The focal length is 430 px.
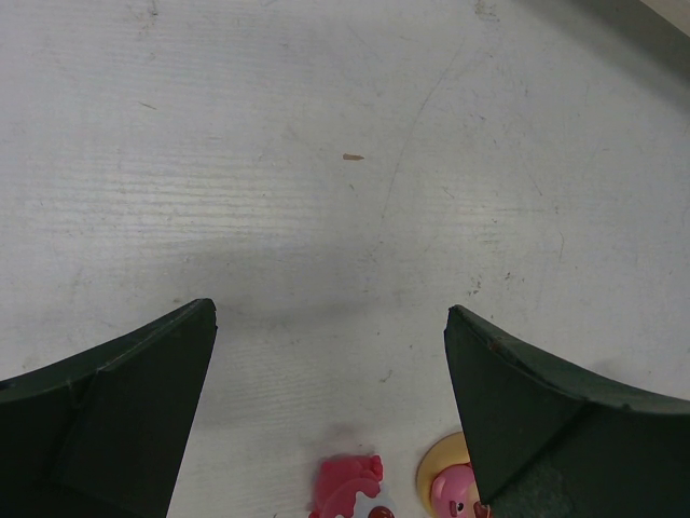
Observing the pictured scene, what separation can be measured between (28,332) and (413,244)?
0.672 ft

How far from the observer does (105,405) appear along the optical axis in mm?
82

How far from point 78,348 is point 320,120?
17.1 centimetres

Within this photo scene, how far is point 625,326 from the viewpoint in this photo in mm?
304

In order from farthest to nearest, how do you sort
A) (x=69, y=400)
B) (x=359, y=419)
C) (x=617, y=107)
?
(x=617, y=107), (x=359, y=419), (x=69, y=400)

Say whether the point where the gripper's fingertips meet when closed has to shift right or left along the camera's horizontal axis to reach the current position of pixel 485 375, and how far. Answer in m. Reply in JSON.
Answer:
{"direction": "right", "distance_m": 0.041}

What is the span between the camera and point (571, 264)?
0.288 m

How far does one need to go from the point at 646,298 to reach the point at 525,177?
0.449ft

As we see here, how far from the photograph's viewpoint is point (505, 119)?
269 millimetres

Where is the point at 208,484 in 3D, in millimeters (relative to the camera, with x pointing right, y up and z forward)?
(-72, -118, 226)

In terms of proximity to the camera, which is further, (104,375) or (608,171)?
(608,171)

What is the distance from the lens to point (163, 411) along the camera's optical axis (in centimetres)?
10.8

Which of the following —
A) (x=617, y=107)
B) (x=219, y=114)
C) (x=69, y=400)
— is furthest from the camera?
(x=617, y=107)

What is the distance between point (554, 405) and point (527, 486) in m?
0.022

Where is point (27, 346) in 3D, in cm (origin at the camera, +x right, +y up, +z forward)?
(-15.1, -4.0, 20.0)

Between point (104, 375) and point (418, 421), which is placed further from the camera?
point (418, 421)

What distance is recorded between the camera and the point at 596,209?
0.292 m

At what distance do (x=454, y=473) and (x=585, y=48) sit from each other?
28.8 cm

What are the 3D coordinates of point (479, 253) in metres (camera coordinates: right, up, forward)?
(0.086, 0.007, 0.267)

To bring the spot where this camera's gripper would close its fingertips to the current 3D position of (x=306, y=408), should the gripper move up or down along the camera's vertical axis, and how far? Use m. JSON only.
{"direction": "down", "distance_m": 0.065}

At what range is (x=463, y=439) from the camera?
0.260m

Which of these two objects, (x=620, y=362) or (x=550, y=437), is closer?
(x=550, y=437)

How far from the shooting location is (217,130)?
0.220m

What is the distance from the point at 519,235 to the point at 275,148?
0.539ft

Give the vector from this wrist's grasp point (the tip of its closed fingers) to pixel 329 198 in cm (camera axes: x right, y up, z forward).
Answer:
(-0.3, 5.4, 8.9)

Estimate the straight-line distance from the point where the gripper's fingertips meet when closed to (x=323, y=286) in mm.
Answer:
91

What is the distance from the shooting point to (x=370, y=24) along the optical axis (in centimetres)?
24.2
